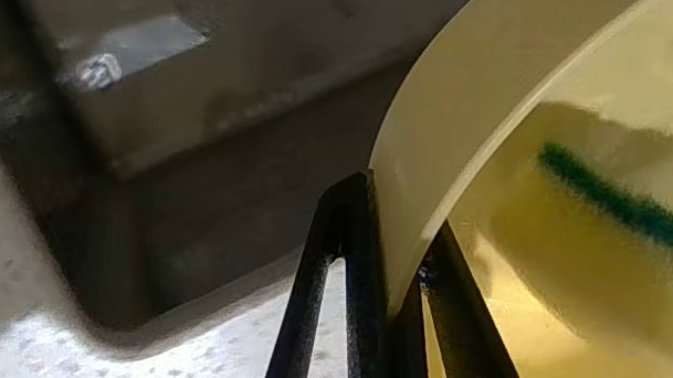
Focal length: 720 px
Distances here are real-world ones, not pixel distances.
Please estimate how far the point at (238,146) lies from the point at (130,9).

9.5 centimetres.

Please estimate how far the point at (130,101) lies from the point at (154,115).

1.5 centimetres.

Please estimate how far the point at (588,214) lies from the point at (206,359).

12.8 centimetres.

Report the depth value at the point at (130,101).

39.5 centimetres.

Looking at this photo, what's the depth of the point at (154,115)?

39.9 centimetres.

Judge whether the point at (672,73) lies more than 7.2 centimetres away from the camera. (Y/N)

Y.

